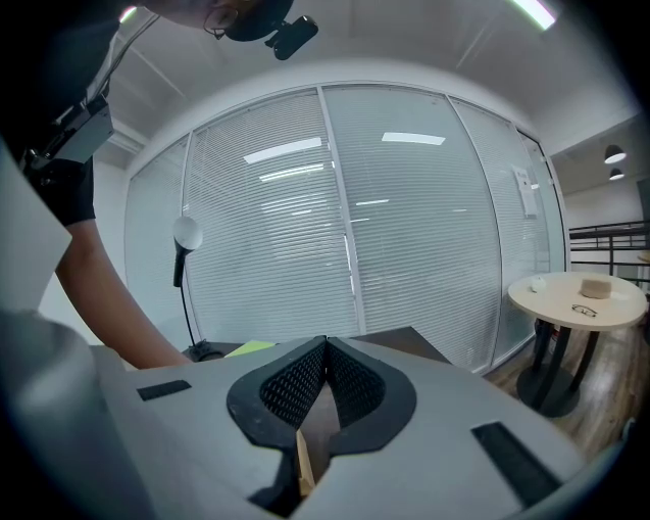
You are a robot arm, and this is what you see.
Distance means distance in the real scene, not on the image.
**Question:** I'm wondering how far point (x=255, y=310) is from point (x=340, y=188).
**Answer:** 78.1 cm

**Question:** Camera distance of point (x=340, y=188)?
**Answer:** 74.0 cm

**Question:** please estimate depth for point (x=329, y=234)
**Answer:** 75.4 cm

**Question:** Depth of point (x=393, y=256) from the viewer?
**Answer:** 73.4 cm

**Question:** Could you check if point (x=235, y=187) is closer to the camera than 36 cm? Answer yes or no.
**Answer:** no

